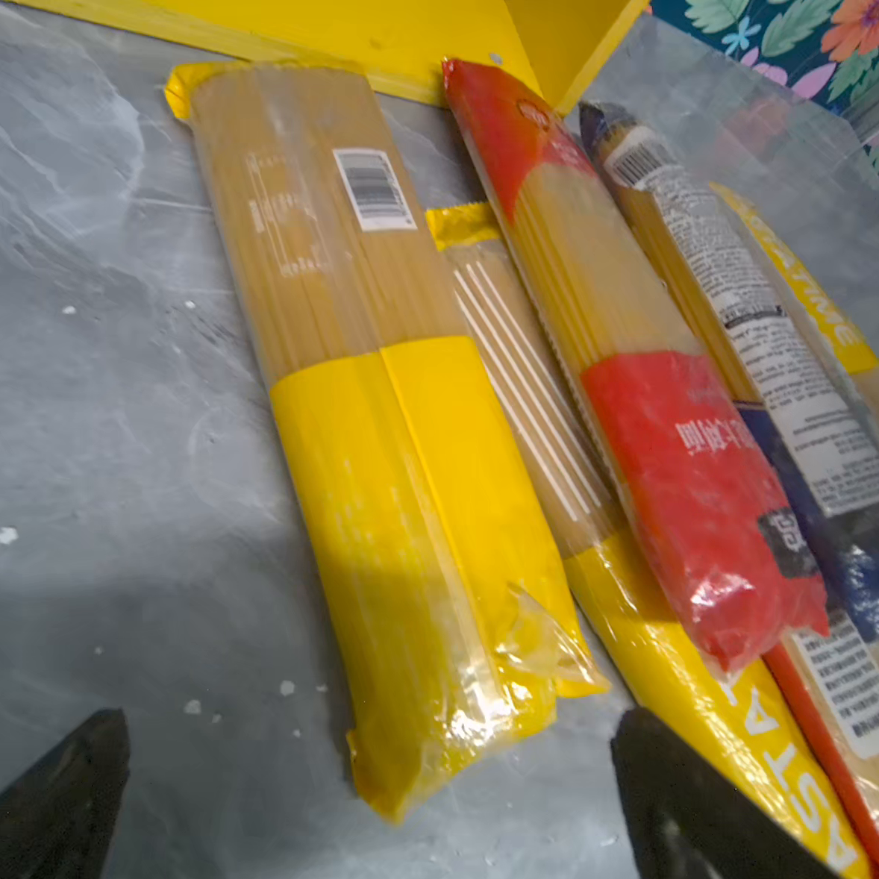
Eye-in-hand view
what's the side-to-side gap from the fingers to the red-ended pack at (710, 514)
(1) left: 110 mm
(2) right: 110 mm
(2) right: 110 mm
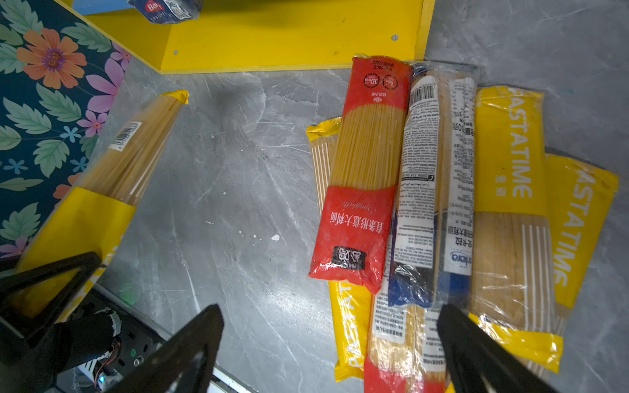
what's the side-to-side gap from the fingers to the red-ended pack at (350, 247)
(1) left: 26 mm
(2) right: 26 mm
(2) right: 26 mm
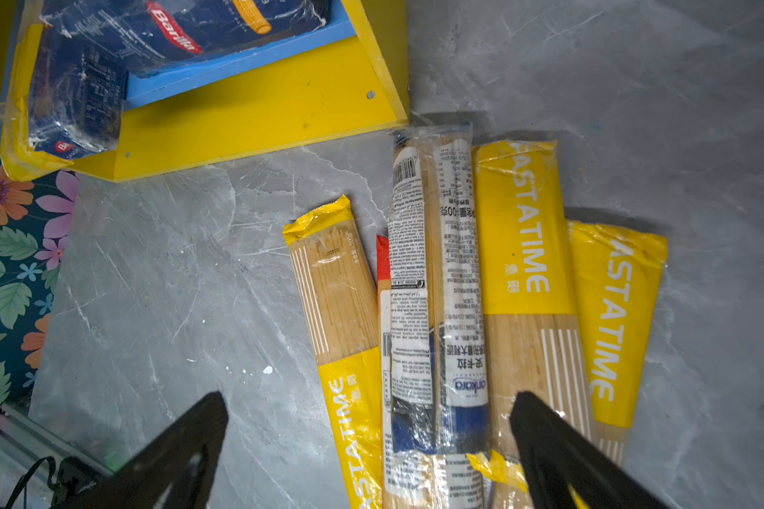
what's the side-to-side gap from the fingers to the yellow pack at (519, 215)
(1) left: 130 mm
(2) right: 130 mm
(2) right: 130 mm
